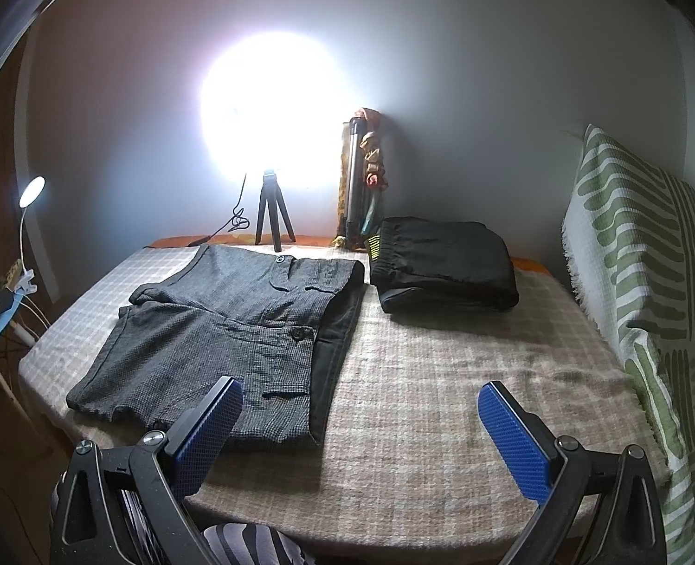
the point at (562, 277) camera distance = 64.3 cm.
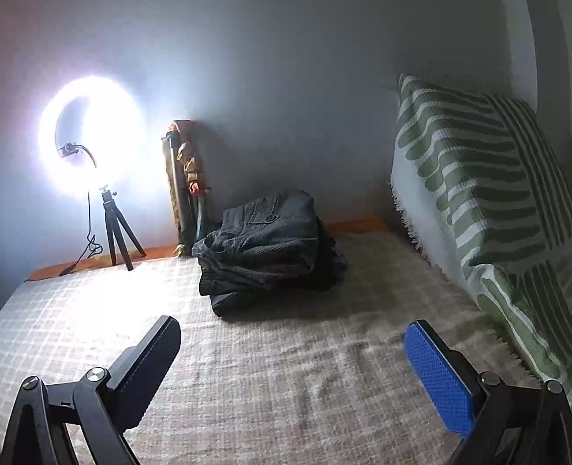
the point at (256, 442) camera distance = 23.7 cm.
